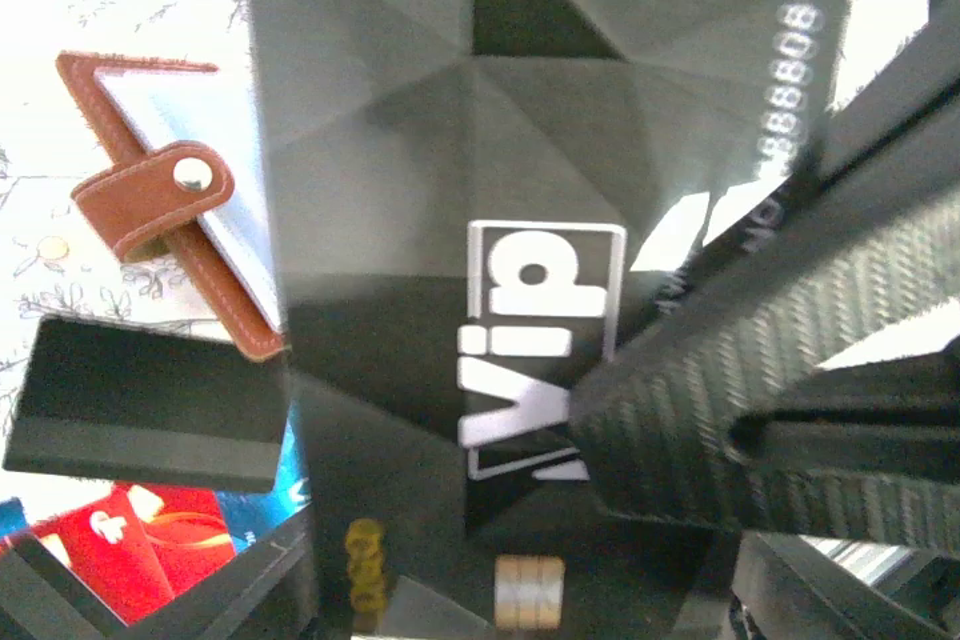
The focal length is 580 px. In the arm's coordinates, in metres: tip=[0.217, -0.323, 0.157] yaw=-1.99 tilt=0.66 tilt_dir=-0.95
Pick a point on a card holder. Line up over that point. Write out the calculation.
Card holder: pixel (138, 206)
Where the gripper would land: (534, 527)
Offset right in the picture ≈ -0.082 m
Offset up in the picture ≈ 0.074 m
Picture right, in the arm's axes = (cos(yaw), sin(yaw)) = (cos(-1.99), sin(-1.99)) = (-0.407, -0.913)
Picture up, in the arm's axes = (-sin(yaw), cos(yaw)) = (0.913, -0.407)
Move = offset right × picture right + offset up × picture up = -0.082 × (-0.407, -0.913) + 0.074 × (0.913, -0.407) = (0.101, 0.045) m
Target = tip + move = (0.217, -0.323) + (0.101, 0.045) = (0.318, -0.278) m
Distance to move = √(0.101² + 0.045²) = 0.111 m
Lined up before the move (within 0.02 m)? 0.111 ≥ 0.02, so no
